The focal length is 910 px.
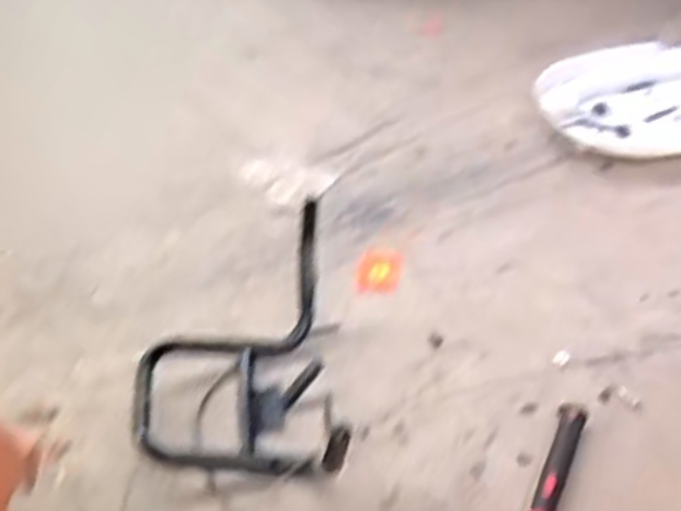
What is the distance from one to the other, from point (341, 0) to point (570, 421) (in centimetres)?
104.3

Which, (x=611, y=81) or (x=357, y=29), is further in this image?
(x=357, y=29)

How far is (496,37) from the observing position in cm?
153.7

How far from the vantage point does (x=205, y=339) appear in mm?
1011

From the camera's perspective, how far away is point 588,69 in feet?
4.516

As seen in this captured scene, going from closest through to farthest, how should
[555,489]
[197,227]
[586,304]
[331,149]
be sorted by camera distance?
[555,489] < [586,304] < [197,227] < [331,149]

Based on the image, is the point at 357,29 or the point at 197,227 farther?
the point at 357,29

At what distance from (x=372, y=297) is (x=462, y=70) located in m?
0.550

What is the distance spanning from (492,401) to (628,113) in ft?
1.928

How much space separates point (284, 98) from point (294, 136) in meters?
0.071

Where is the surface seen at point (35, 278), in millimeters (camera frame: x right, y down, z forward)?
(-404, 30, 1213)

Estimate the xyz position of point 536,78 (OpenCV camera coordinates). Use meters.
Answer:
(0.303, -0.274, 1.402)

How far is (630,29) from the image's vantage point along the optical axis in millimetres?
1599

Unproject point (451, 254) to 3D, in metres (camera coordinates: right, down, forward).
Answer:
(0.139, -0.001, 1.142)

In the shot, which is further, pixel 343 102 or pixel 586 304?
pixel 343 102

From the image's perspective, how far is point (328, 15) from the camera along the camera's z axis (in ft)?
5.453

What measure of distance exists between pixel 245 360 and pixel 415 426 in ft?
0.660

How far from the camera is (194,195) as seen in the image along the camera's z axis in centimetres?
127.1

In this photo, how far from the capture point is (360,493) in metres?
0.880

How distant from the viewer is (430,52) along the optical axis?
1.525 metres

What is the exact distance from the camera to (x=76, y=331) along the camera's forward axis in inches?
42.89

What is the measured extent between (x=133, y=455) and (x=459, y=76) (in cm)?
83.3

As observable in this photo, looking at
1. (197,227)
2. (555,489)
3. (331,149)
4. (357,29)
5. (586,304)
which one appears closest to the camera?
(555,489)
